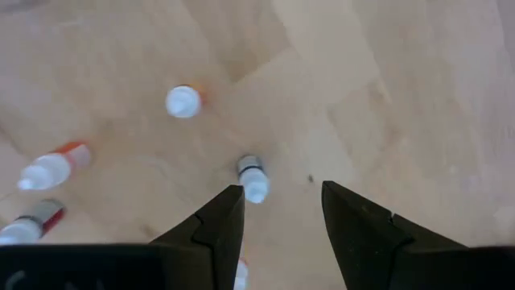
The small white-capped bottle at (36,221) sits 6.3in from the camera.
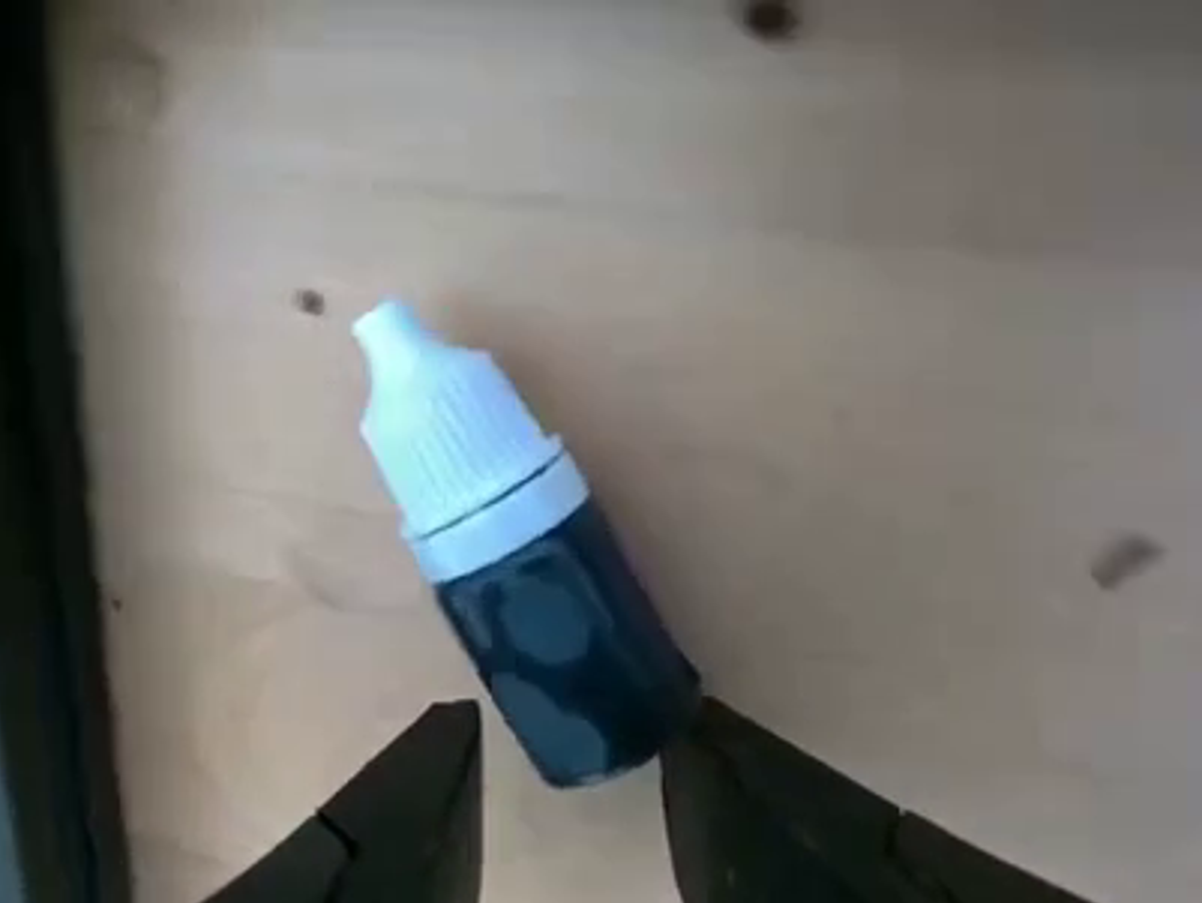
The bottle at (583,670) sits 3.6in from the camera.
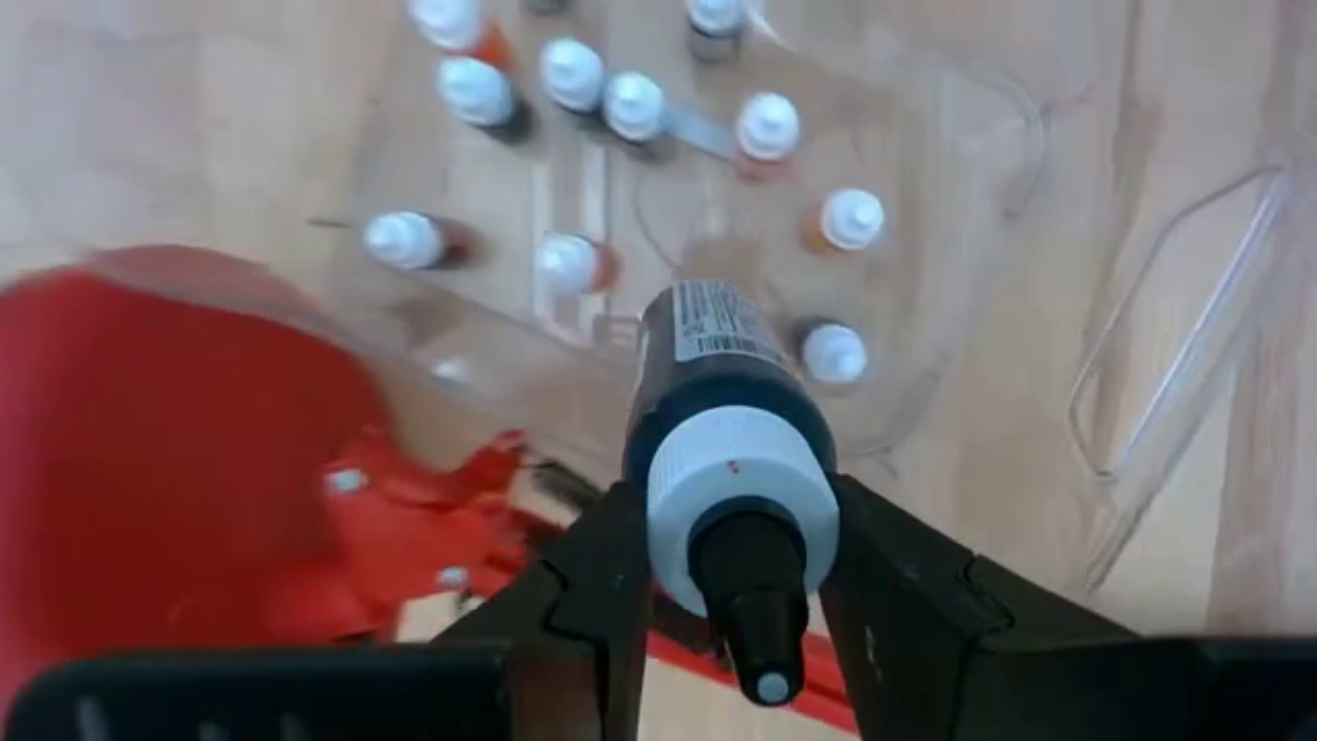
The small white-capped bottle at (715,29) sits 8.6in from the camera.
